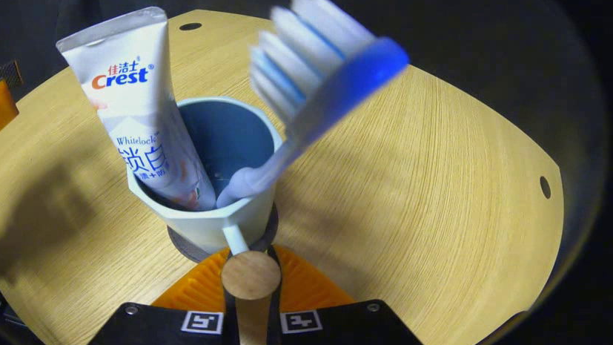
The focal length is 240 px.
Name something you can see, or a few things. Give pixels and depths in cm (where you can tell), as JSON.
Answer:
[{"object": "dark coaster", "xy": [184, 245]}, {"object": "toothpaste", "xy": [139, 111], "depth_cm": 7.1}]

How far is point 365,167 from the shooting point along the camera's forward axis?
28.4cm

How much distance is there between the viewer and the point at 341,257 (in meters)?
0.222

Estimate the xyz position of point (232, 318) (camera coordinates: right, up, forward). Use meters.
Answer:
(-0.022, -0.061, 0.068)

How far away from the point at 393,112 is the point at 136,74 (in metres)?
0.354

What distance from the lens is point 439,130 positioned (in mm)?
343

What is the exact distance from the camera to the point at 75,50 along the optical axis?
0.137 ft

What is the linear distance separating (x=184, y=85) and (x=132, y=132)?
304mm

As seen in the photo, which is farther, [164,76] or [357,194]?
[357,194]

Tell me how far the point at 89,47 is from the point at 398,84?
0.449 meters

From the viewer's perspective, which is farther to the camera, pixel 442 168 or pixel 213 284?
pixel 442 168

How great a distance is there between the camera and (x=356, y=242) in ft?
0.761

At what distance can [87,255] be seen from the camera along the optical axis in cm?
16.2

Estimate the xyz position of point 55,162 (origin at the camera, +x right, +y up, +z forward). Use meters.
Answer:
(-0.366, 0.002, 0.204)

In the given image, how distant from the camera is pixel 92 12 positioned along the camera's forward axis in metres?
0.347

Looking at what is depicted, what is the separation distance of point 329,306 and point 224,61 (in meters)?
0.426

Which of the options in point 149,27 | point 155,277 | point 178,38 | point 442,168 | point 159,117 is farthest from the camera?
point 178,38

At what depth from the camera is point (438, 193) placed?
0.911 feet
